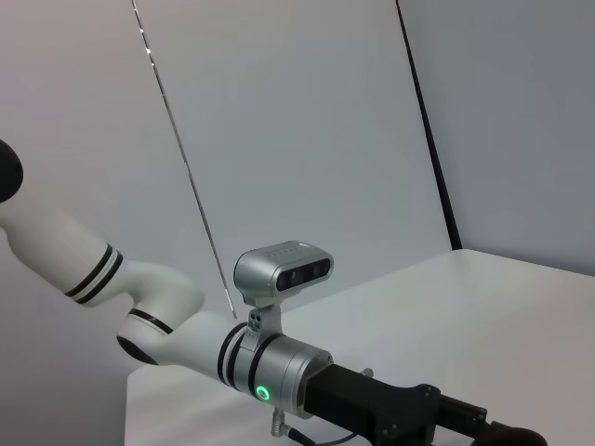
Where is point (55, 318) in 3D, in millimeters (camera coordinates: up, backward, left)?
(-131, -789, 345)

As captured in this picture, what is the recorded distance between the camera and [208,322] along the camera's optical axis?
0.521 metres

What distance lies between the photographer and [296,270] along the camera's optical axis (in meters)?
0.467

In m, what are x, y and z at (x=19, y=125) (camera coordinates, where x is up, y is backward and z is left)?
(0.129, -0.747, 0.374)

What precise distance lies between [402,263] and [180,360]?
530 millimetres

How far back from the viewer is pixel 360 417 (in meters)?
0.413

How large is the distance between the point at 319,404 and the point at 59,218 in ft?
0.919

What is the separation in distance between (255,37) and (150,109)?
18.7 cm

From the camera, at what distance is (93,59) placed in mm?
765

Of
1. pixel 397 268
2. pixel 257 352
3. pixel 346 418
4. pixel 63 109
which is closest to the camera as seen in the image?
pixel 346 418

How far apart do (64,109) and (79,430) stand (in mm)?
456

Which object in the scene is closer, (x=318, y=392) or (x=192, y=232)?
(x=318, y=392)

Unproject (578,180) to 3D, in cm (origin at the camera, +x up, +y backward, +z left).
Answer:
(5.4, -70.5, -34.1)

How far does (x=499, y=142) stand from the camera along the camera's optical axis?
0.811 m

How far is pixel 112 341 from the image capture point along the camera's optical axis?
0.819 metres

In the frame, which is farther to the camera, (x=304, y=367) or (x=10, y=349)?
(x=10, y=349)

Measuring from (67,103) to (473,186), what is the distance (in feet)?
2.017

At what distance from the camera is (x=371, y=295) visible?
2.864 feet

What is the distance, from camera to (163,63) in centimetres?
79.4

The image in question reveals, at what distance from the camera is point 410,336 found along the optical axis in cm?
69.0

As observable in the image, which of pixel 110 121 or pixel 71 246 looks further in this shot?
pixel 110 121

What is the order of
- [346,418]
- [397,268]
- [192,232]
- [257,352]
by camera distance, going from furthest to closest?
[397,268] > [192,232] > [257,352] > [346,418]

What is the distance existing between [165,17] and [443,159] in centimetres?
49.2
